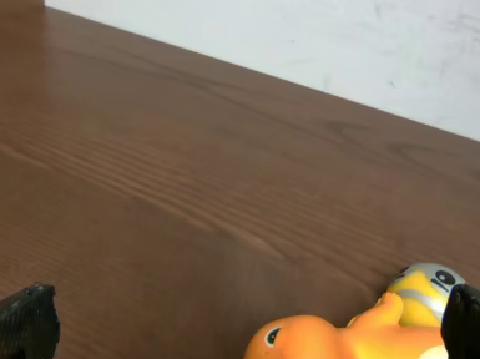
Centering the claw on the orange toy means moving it 2.7 inches right and 4.3 inches down.
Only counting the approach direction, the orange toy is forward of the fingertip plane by 2.9 inches.
